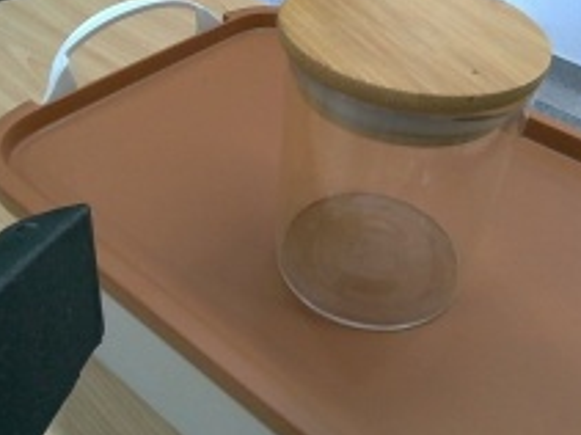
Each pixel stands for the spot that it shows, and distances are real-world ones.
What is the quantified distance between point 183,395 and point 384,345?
7.4cm

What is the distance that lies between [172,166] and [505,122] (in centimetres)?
13.3

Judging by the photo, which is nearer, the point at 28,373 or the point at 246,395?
the point at 28,373

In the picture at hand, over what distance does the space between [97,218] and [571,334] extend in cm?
15.8

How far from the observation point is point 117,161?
229 mm

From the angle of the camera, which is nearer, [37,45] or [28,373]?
[28,373]

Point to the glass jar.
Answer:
(392, 199)

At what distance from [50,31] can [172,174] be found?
32.2 centimetres

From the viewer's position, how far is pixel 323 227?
16.4 centimetres

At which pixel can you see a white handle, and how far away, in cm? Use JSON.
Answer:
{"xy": [100, 20], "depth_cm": 25.2}

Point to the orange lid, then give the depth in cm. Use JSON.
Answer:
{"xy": [163, 185], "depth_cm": 22.1}

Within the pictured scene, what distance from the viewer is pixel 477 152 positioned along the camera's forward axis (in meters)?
0.139

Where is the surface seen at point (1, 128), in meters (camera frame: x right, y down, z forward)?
(-0.109, -0.034, 0.226)

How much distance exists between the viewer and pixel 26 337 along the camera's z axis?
75 millimetres

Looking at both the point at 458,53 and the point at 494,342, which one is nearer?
the point at 458,53

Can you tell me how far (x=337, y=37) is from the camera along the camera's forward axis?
13.6cm

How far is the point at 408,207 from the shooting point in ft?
0.490

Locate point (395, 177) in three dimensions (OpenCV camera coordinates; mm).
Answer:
(25, -10, 142)

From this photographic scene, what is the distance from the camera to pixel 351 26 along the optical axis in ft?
0.461

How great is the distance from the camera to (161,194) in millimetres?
217
